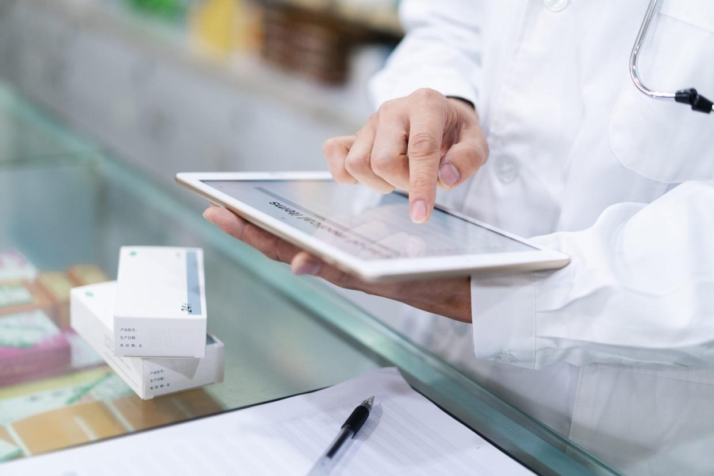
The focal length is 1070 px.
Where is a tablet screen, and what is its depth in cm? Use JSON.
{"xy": [367, 219], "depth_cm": 72.5}
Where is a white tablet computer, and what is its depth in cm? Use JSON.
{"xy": [367, 226], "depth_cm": 69.9}
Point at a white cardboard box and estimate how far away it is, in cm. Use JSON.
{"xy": [140, 368], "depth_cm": 70.0}
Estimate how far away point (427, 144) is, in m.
0.713
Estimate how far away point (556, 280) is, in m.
0.677
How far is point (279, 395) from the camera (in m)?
0.725
